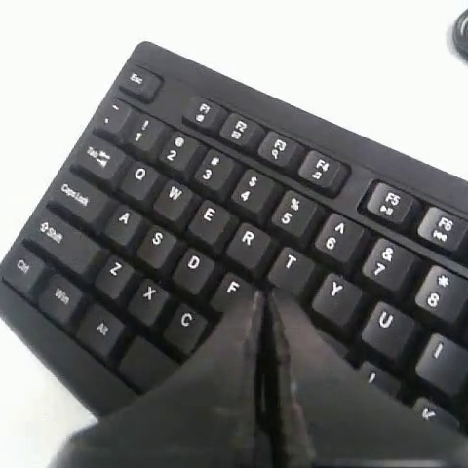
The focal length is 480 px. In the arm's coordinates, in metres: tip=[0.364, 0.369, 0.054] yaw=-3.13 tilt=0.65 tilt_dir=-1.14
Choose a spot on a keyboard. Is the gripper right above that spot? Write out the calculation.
Keyboard: at (202, 192)
Going straight down, the gripper lands at: (302, 344)
Gap right in the picture ≈ -0.043 m
Gap up in the picture ≈ 0.060 m
Picture right, in the arm's axes = (cos(yaw), sin(yaw)) = (cos(-3.13), sin(-3.13)) = (-1.000, -0.012)
Picture up, in the arm's axes = (-sin(yaw), cos(yaw)) = (0.012, -1.000)
Move = gap right * picture right + gap up * picture up = -0.043 * (-1.000, -0.012) + 0.060 * (0.012, -1.000) = (0.044, -0.059) m
Goal = tip + move = (0.364, 0.369) + (0.044, -0.059) = (0.408, 0.310) m
Distance to move = sqrt(0.044^2 + (-0.059)^2) = 0.074 m
Lined up (within 0.02 m)? 0.074 >= 0.02, so no
